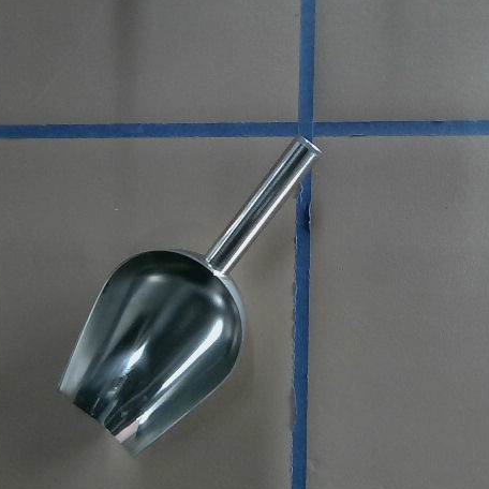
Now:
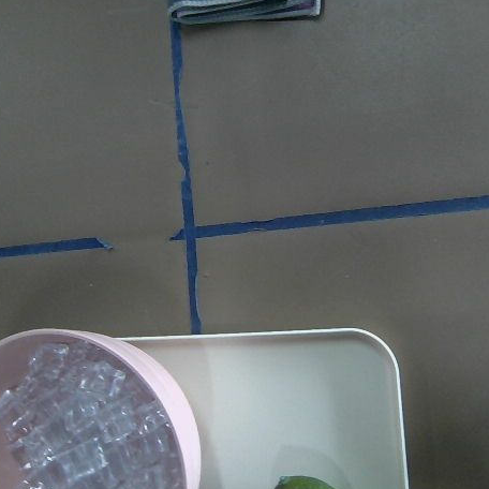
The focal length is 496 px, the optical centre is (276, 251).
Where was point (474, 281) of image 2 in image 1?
[56, 210]
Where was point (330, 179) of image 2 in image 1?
out of view
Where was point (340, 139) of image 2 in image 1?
out of view
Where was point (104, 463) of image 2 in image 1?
out of view
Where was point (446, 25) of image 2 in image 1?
out of view
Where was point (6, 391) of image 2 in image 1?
out of view
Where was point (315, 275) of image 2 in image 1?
out of view
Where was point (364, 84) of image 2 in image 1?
out of view
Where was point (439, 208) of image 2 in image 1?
[32, 132]
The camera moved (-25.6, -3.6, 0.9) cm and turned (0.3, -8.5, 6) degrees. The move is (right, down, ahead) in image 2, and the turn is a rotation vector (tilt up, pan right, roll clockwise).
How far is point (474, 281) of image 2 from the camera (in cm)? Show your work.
In image 1: (56, 210)
Lens distortion: small
With the camera's turn undone = (56, 210) rotated by (-0.3, 8.5, -6) degrees = (136, 233)
Disparity in x = 136 − 474 = -338 px
Pixels from centre = 136 − 276 = -140 px
Depth = (focal length × move right − pixels from centre × move ahead) ÷ disparity = (496 × (-25.6) − (-140) × 0.9) ÷ (-338) = (-12697.6 − (-126)) ÷ (-338) = -12571.6 ÷ (-338) = 37.2 cm
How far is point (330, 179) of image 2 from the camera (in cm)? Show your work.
In image 1: out of view, so can't triangulate
Depth by eye ≈ 40.0 cm
